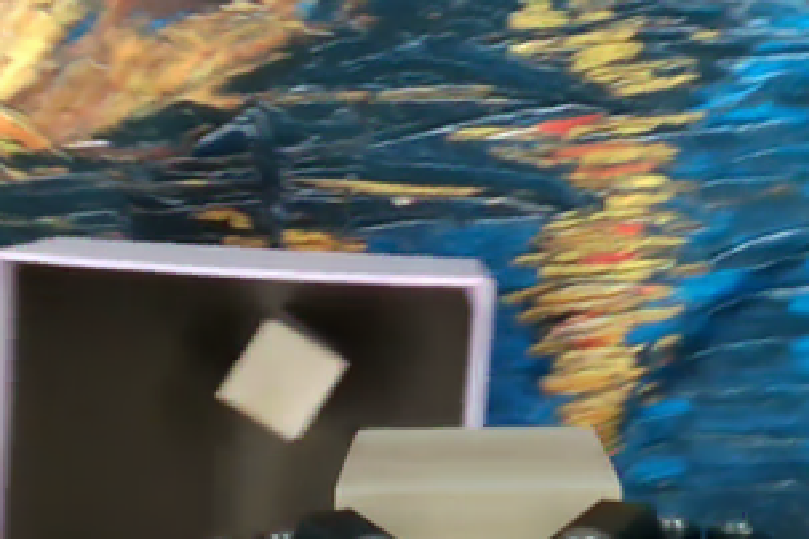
<question>Give me the width of the small cube at <276, 388>, please. A rough figure will do. Don't use digits.</question>
<answer>three centimetres</answer>
